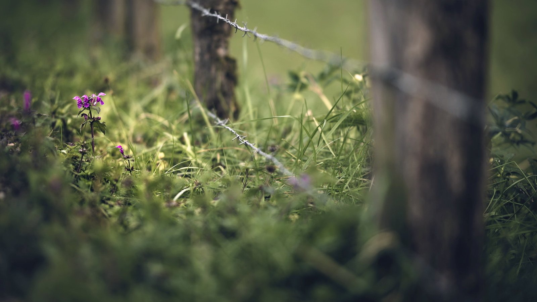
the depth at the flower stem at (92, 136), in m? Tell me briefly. Approximately 1.54 m.
